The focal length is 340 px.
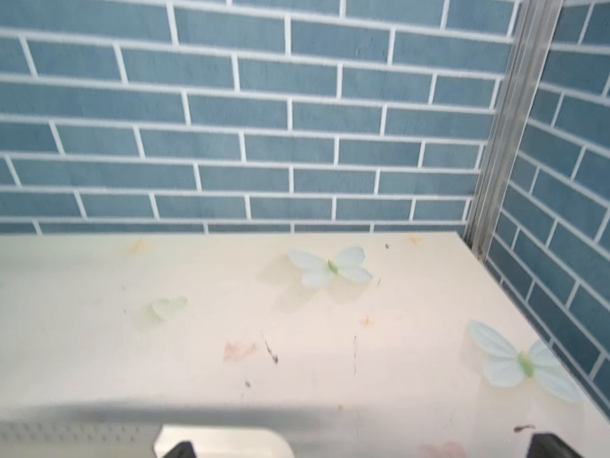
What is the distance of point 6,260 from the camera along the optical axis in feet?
1.519

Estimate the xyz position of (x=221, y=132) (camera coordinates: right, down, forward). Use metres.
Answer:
(-0.103, -0.114, 0.472)

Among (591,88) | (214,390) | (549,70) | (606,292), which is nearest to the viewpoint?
(214,390)

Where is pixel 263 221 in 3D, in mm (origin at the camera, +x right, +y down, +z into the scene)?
(-56, -7, 522)

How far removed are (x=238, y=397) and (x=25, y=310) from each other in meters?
0.250

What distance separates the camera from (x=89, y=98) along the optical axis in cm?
46.9

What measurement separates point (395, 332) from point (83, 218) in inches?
18.17

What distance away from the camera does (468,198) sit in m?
0.483

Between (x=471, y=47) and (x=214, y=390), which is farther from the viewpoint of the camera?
(x=471, y=47)

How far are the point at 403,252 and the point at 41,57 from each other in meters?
0.485

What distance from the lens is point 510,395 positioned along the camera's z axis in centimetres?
26.2

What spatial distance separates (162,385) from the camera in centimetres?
29.6

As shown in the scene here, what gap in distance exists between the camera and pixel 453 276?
0.413 m

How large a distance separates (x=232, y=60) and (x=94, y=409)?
36.0cm

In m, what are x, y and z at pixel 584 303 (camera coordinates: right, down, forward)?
(0.322, 0.079, 0.341)

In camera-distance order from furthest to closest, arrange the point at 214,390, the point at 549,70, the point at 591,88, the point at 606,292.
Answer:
the point at 549,70 > the point at 591,88 > the point at 606,292 > the point at 214,390

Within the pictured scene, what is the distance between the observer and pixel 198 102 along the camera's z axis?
45.9 cm

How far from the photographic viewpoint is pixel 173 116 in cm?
46.9

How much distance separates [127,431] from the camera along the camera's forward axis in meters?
0.174

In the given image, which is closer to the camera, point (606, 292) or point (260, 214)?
point (606, 292)

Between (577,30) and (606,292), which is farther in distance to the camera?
(577,30)

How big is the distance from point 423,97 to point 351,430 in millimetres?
374

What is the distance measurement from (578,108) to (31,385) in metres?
0.592
